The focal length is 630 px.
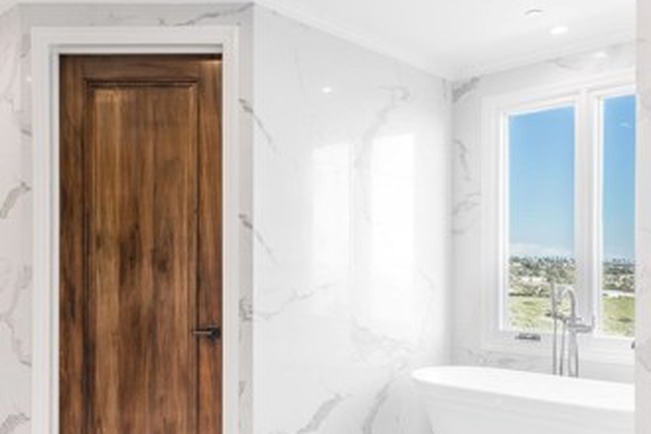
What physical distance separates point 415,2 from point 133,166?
170 centimetres

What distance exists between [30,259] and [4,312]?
380 mm

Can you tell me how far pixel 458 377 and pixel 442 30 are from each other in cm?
207

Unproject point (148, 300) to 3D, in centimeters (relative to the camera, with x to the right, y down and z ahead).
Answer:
(-90, 43, 312)

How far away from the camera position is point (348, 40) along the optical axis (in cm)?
378

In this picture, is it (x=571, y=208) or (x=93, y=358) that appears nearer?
(x=93, y=358)

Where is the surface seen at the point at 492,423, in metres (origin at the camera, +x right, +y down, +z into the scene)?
(0.85, 1.07, 3.32)

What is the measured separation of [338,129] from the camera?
12.1 ft

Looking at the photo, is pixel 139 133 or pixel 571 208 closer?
pixel 139 133

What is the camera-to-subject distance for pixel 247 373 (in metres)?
3.07

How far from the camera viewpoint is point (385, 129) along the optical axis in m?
4.05

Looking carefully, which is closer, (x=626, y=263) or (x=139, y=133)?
(x=139, y=133)

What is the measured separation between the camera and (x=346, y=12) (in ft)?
11.7

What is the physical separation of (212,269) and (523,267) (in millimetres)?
2250

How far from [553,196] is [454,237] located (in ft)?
2.26

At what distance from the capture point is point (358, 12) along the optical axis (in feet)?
11.7

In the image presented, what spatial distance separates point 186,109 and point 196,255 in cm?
74

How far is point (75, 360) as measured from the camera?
3036 millimetres

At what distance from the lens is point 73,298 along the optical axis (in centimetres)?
305

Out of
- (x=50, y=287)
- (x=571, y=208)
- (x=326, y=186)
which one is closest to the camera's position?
(x=50, y=287)

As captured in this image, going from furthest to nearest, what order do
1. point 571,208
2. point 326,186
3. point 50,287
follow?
point 571,208 → point 326,186 → point 50,287

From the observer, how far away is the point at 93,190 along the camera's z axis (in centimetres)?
313

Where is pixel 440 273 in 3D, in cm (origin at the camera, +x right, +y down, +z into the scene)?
(78, 40, 450)
